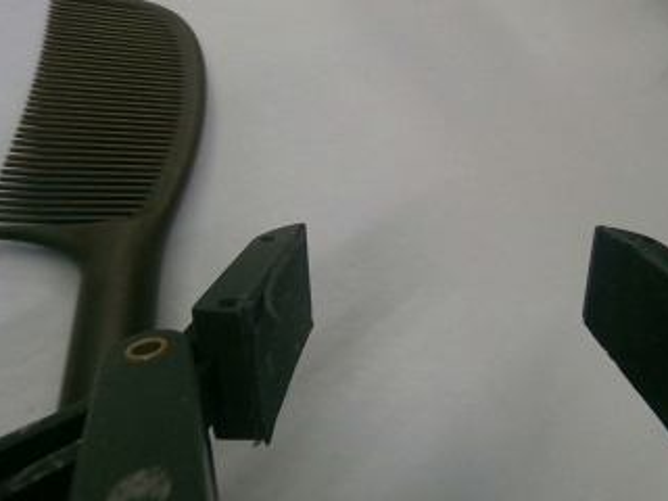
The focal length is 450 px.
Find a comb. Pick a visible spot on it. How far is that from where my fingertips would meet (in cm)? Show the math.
Where the fingertips would meet: at (443, 258), depth ≈ 11.2 cm
Comb: at (103, 151), depth ≈ 14.2 cm
Ahead = object depth - fingertip depth = 14.2 - 11.2 = 3.0 cm
Right of the fingertips ≈ -10.4 cm
Down from the fingertips ≈ -3.3 cm
Distance = √(ahead² + right² + down²) = √(3.0² + (-10.4)² + (-3.3)²) = 11.3 cm
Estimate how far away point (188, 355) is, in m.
0.066
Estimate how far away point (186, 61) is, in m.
0.169
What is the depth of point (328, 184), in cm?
17.1
